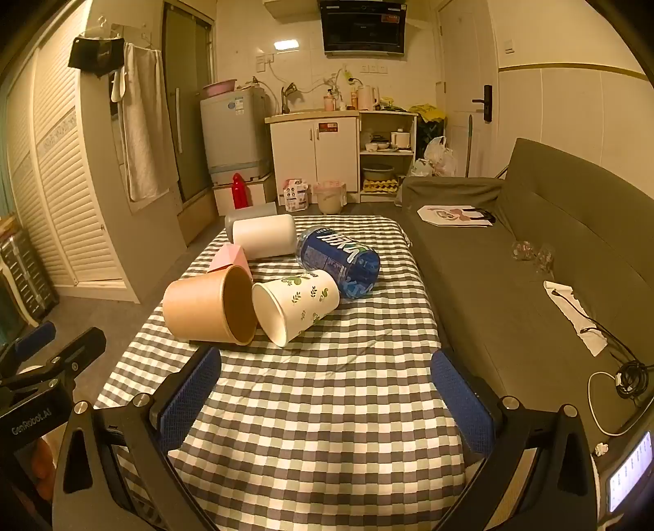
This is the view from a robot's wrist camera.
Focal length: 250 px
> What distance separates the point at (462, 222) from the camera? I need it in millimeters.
Approx. 961 millimeters.
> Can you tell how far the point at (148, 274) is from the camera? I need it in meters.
Approx. 1.187 meters.
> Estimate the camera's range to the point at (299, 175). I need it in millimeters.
Approx. 1959 millimeters.
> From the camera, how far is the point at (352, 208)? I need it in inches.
Approx. 77.5 inches.
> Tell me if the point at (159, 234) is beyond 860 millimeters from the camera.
Yes.
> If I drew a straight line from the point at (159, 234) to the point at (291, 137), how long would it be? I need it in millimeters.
Approx. 1225 millimeters.
